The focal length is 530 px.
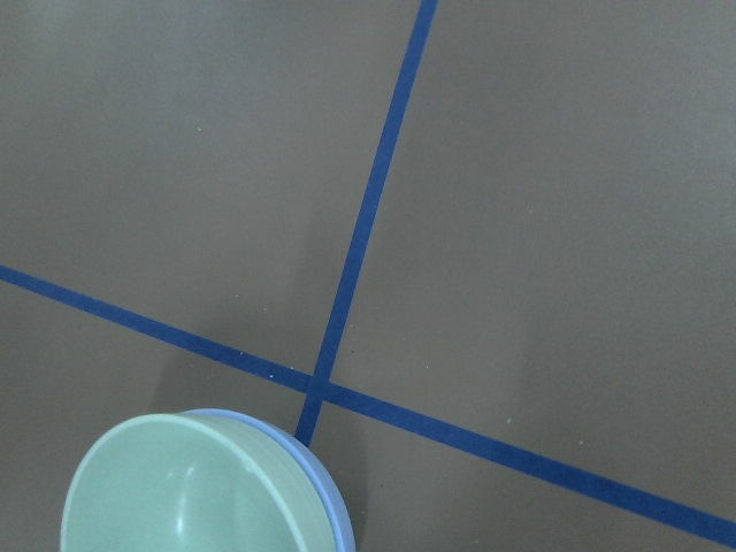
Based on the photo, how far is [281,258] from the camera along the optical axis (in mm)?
310

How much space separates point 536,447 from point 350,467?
9.3 cm

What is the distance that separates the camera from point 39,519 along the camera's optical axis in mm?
328

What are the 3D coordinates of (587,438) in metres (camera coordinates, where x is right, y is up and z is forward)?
(0.099, -0.074, 0.240)

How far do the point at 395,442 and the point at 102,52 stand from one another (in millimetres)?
352

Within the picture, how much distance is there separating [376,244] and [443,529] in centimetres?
14.7

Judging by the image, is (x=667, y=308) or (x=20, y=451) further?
(x=20, y=451)

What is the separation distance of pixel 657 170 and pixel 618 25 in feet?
0.267

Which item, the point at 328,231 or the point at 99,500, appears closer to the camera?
the point at 99,500

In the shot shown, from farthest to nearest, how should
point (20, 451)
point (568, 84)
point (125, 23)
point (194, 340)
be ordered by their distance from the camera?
1. point (125, 23)
2. point (20, 451)
3. point (194, 340)
4. point (568, 84)

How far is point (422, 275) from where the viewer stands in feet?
0.920

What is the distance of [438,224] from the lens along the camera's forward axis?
0.283 meters

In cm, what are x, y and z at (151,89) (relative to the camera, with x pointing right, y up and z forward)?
(-15.2, 13.0, 37.1)

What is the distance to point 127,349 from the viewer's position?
0.333 meters

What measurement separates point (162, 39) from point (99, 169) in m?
0.103

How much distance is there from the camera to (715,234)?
9.42 inches

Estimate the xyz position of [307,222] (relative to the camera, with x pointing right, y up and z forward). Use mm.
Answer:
(-35, 30, 309)

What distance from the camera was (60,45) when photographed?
0.413m

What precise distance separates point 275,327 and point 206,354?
0.155 feet

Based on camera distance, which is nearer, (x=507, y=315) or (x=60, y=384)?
(x=507, y=315)

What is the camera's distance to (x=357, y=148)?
12.14 inches

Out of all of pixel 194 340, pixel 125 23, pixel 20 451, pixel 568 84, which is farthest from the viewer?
pixel 125 23

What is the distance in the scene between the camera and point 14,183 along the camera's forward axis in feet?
1.310
